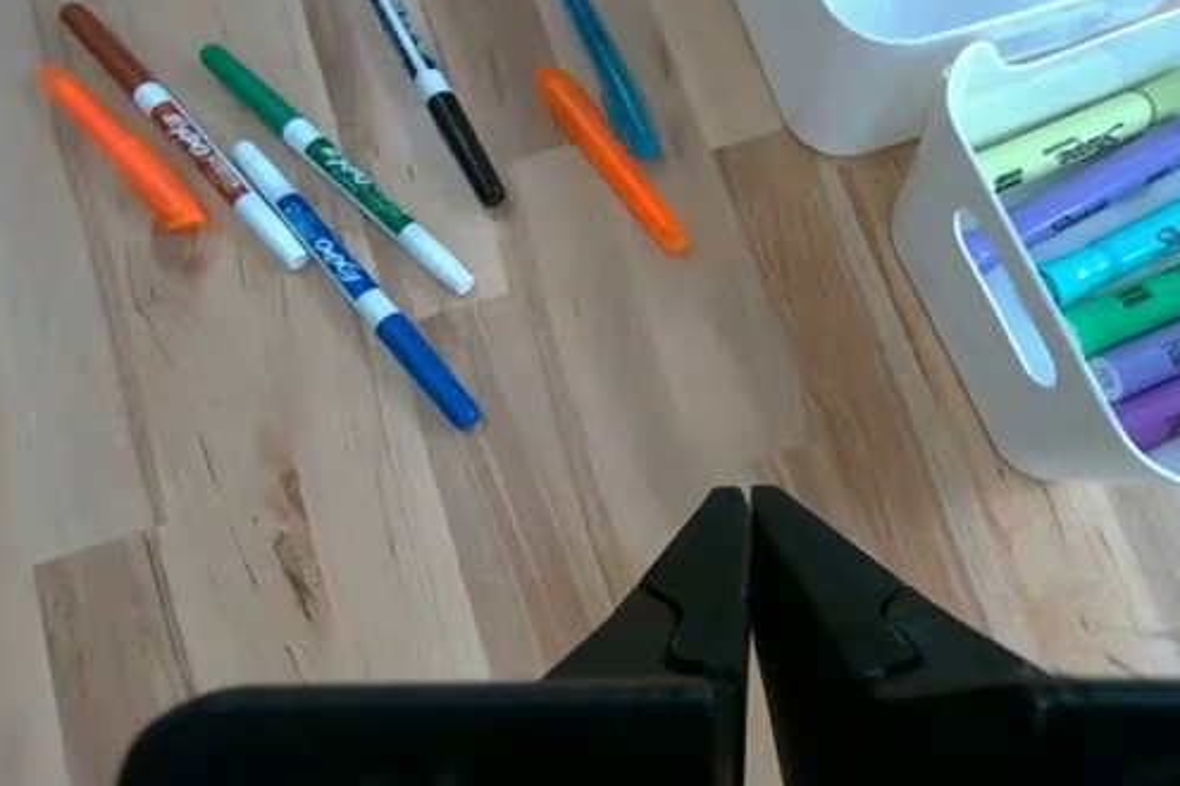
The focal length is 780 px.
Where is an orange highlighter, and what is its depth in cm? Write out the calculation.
Position in the image: (566, 98)
Edge pixels: (540, 67), (685, 253)
Apparent size = sqrt((685 - 540)^2 + (253 - 67)^2) = 236 px
True size: about 9.2 cm
Depth = focal length * true size / apparent size = 780 * 9.2 / 236 = 30.4 cm
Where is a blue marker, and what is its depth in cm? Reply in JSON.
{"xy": [370, 301], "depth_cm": 26.6}
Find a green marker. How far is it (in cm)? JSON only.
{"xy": [280, 117], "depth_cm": 28.2}
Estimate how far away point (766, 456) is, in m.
0.27
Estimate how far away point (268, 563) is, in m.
0.26
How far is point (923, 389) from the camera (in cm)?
28.0
